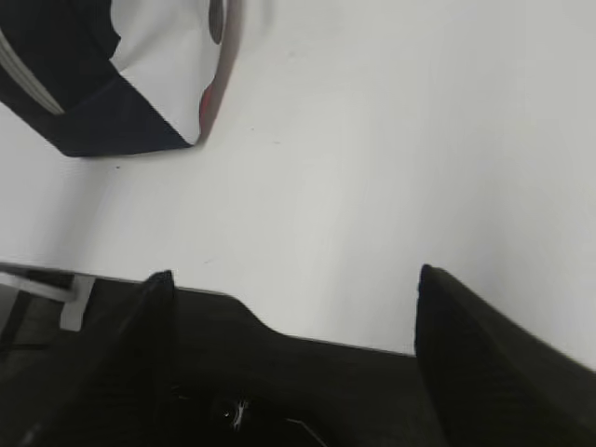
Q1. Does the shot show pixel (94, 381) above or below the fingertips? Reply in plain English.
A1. In the shot, pixel (94, 381) is below the fingertips.

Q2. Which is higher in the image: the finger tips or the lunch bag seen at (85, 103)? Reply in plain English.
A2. In the image, the lunch bag seen at (85, 103) appears higher than the finger tips.

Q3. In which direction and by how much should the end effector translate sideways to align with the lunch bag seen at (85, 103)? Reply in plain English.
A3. Looks like 15.9 cm to the left.

